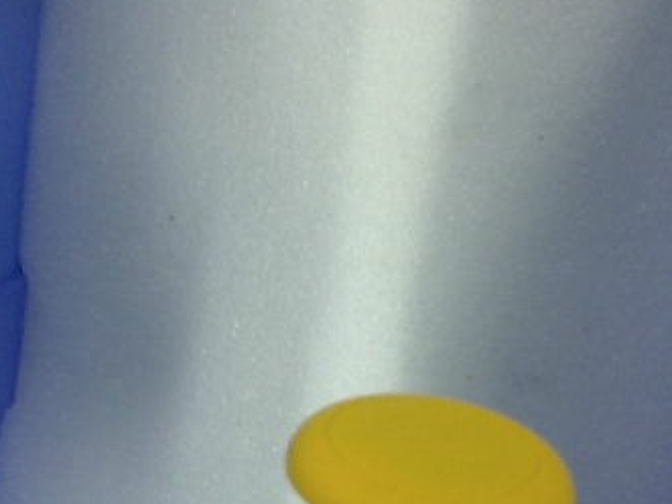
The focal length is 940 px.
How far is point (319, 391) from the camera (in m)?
0.227
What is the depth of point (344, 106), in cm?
21.6
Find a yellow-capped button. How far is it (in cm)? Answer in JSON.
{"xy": [437, 486], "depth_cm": 14.1}
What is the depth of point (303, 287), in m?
0.223
